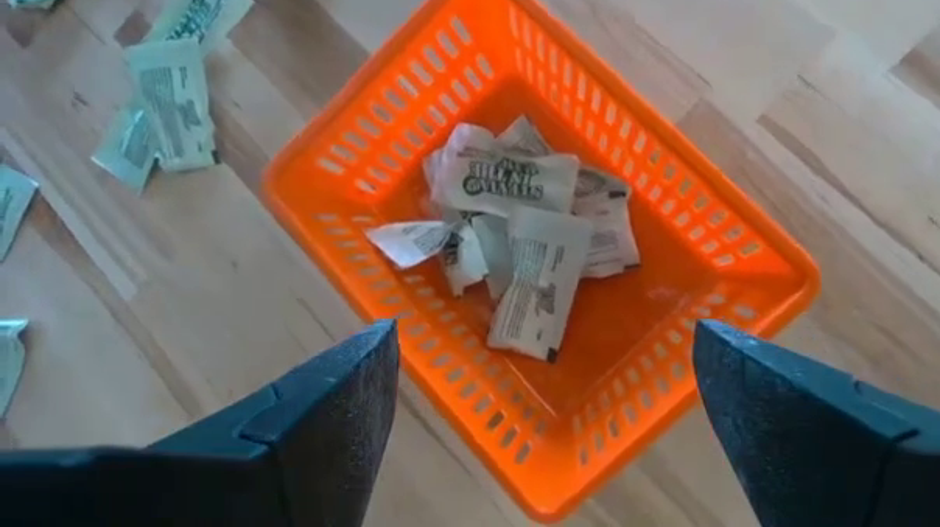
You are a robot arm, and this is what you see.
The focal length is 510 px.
### pointing at the orange bin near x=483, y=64: required horizontal and vertical move
Reply in plain English.
About 2.0 centimeters left and 5.5 centimeters up.

### How far should the end effector advance along its axis to be level with the small packet near x=548, y=235? Reply in plain English.
Approx. 9.3 centimeters.

### depth of the orange bin
Reply in plain English.
Somewhere near 20.9 centimeters.

